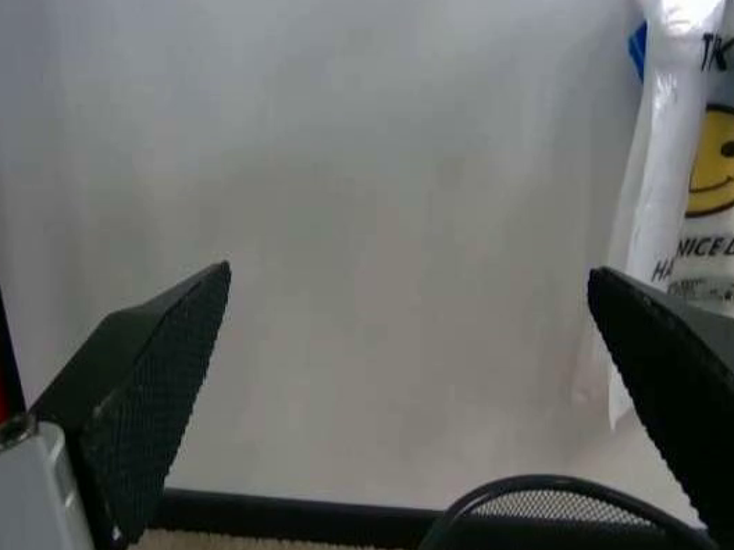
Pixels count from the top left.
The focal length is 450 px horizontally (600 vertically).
Query: Depth of the yellow smiley at (727, 156) from the viewer?
A) 223 mm
B) 460 mm
Result: B)
Query: Which one is more distant from the lens: pixel (4, 292) or pixel (114, 31)?
A) pixel (114, 31)
B) pixel (4, 292)
Result: B)
Query: In terms of distance to the camera, which is greater: pixel (199, 163) or pixel (520, 549)?
A) pixel (520, 549)
B) pixel (199, 163)
Result: A)
Query: Is pixel (473, 114) less than 300 mm from the camera?
A) No
B) Yes
Result: A)
